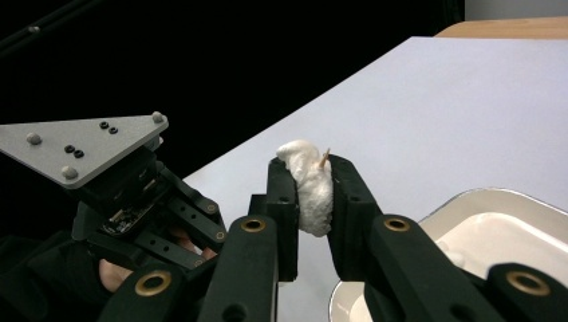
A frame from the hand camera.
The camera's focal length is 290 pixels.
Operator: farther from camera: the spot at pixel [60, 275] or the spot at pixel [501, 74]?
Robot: the spot at pixel [501, 74]
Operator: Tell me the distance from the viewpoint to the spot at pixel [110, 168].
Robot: 16.8 cm
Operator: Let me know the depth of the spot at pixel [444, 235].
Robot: 20.4 cm
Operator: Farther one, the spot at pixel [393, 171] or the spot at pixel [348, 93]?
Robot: the spot at pixel [348, 93]
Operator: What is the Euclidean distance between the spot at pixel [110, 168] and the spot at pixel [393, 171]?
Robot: 23.6 cm
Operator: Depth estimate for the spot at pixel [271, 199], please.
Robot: 7.9 cm
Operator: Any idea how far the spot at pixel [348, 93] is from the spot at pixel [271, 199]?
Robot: 41.4 cm
